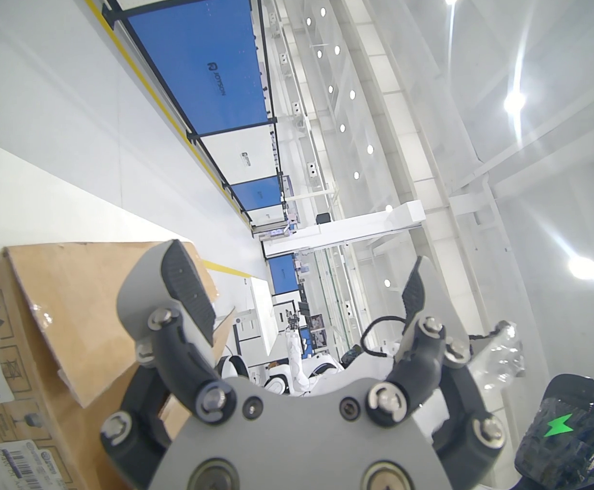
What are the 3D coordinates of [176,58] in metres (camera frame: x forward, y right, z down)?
(1.942, -1.059, -1.636)

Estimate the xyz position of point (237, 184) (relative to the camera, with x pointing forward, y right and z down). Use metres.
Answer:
(4.203, -1.080, -1.098)

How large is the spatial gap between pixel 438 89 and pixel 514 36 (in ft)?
5.363

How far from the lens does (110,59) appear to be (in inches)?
59.95

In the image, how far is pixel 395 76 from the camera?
553.2 centimetres

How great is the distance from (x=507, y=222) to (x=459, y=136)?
1933 mm

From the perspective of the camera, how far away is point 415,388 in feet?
0.204

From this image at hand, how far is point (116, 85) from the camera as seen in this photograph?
1566 mm

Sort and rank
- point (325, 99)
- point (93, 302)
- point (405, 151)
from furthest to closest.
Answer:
point (325, 99) → point (405, 151) → point (93, 302)

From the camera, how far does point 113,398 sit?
0.617 ft

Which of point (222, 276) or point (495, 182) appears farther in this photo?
point (495, 182)

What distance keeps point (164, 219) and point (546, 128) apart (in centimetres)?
518.6

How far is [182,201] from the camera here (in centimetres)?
234.0

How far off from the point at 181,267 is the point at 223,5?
242.1 centimetres

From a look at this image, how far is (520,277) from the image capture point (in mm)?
3929

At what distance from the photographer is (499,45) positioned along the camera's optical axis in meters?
3.232

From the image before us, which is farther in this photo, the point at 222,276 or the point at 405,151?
the point at 405,151

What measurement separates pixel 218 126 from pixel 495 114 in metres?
4.600

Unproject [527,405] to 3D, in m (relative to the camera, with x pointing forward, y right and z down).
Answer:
(3.879, 4.458, 3.121)

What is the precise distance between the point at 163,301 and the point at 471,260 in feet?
20.041

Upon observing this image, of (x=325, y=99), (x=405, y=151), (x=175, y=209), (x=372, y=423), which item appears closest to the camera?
(x=372, y=423)

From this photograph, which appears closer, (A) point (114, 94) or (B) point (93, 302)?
(B) point (93, 302)

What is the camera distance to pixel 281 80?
272.39 inches
